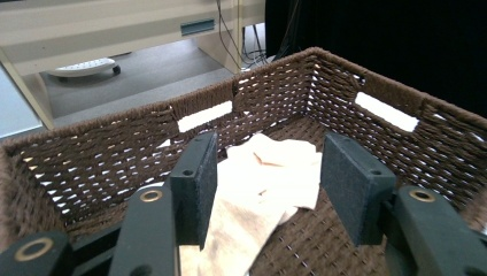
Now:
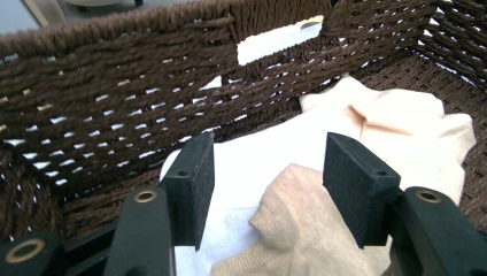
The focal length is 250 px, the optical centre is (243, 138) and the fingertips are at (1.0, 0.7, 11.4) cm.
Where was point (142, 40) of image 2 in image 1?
[123, 124]
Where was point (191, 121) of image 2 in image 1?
[152, 167]
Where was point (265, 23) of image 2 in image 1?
[193, 109]
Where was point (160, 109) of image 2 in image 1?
[132, 161]
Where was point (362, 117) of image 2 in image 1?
[261, 159]
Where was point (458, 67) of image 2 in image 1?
[329, 123]
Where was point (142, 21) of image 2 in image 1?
[123, 115]
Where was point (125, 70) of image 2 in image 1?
[113, 140]
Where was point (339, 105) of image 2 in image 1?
[250, 152]
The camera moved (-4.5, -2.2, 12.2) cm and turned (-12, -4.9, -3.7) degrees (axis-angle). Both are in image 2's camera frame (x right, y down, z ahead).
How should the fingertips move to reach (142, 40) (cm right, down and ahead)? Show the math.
In image 1: (123, 124)
Lens distortion: small, but there's too little parallax to triangulate reliably
Estimated depth ≈ 13.3 cm
Right of the camera = (x - centre x) · depth / focal length = (142 - 243) · 13.3 / 250 = -5.4 cm
Down from the camera = (y - centre y) · depth / focal length = (40 - 138) · 13.3 / 250 = -5.2 cm
From the fingertips = (right, down, depth) - fingertips = (-5.4, -5.2, 13.3) - (1.0, 0.7, 11.4) = (-6.4, -5.9, 1.9) cm
Between the fingers? no
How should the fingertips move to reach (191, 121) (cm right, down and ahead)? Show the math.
In image 1: (152, 167)
Lens distortion: small, but there's too little parallax to triangulate reliably
Estimated depth ≈ 18.6 cm
Right of the camera = (x - centre x) · depth / focal length = (191 - 243) · 18.6 / 250 = -3.9 cm
Down from the camera = (y - centre y) · depth / focal length = (121 - 138) · 18.6 / 250 = -1.3 cm
From the fingertips = (right, down, depth) - fingertips = (-3.9, -1.3, 18.6) - (1.0, 0.7, 11.4) = (-4.9, -2.0, 7.2) cm
Between the fingers? no
